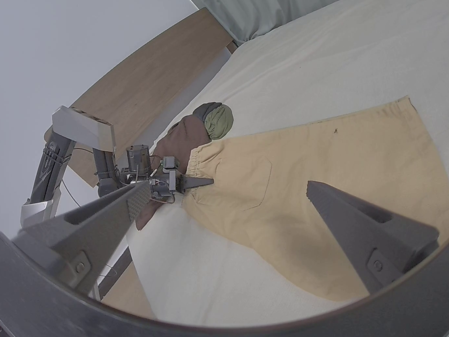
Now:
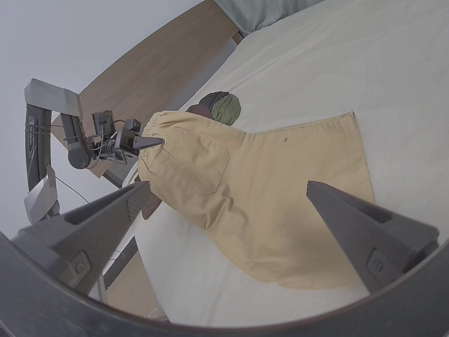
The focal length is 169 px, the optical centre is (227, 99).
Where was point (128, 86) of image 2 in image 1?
[123, 95]
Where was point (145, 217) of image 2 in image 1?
[139, 227]
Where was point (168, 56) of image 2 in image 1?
[163, 65]
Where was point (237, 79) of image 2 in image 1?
[231, 89]
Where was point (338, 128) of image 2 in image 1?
[327, 140]
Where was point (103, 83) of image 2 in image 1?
[97, 93]
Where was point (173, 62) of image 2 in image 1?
[167, 72]
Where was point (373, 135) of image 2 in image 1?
[362, 148]
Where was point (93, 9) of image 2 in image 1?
[89, 18]
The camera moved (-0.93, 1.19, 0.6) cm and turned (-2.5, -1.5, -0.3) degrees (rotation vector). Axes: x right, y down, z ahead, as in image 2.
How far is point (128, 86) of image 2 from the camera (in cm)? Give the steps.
Same point in image 1: (123, 95)
Lens distortion: too large to triangulate
Depth by eye ≈ 90.7 cm
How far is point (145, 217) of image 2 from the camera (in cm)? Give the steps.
Same point in image 1: (139, 227)
Lens distortion: too large to triangulate
Depth by eye ≈ 41.9 cm
